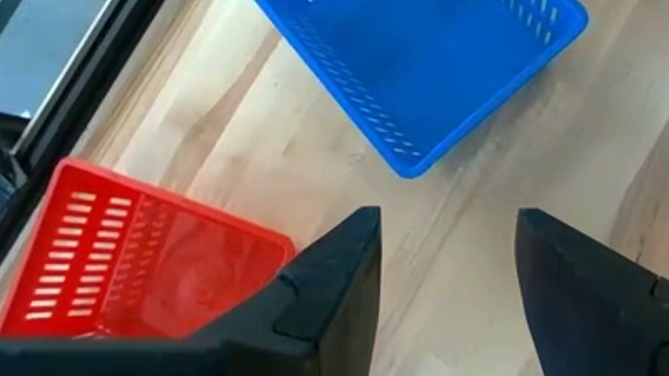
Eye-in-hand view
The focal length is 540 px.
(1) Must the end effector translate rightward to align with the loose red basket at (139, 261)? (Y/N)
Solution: N
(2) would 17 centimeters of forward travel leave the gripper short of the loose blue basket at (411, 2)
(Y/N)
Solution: Y
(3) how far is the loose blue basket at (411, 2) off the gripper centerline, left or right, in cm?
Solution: 1.0 centimeters left
